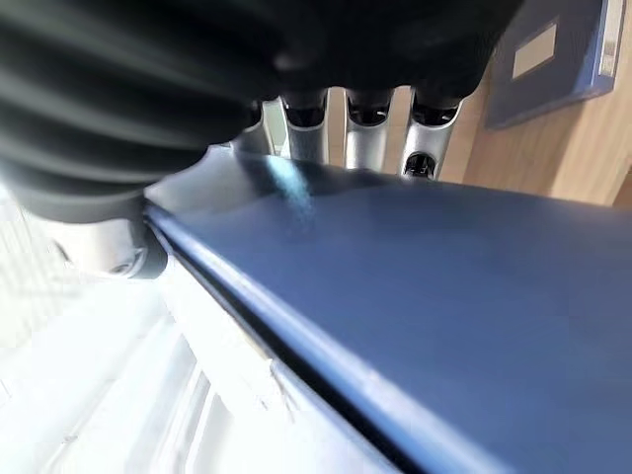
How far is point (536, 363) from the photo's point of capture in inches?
1.88

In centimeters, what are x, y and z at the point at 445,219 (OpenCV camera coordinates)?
(3.7, -0.9, 8.0)

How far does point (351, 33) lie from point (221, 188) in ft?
0.218

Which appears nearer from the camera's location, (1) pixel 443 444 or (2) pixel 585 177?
(1) pixel 443 444

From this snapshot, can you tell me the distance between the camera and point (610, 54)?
1.290 ft

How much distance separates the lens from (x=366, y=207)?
0.297 feet

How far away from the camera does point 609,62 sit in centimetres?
39.5

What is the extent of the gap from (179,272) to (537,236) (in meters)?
0.100

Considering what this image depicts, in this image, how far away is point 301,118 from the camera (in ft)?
0.401

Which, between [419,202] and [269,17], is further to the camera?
[419,202]

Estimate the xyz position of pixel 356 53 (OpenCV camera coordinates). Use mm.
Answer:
(12, -42, 67)

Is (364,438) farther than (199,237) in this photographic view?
No

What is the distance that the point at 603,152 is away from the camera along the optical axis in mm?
411

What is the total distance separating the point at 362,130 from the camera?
5.25 inches

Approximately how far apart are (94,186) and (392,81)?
74mm

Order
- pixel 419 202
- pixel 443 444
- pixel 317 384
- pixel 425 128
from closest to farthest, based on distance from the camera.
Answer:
1. pixel 443 444
2. pixel 317 384
3. pixel 419 202
4. pixel 425 128

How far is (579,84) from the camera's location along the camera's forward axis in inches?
16.16

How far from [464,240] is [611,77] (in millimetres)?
538

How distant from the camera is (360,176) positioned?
0.349 feet

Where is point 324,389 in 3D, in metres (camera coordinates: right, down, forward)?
(0.005, 0.028, 0.064)

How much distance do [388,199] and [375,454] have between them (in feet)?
0.208

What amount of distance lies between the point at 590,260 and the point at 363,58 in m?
0.062

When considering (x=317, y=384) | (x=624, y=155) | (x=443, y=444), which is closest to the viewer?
(x=443, y=444)
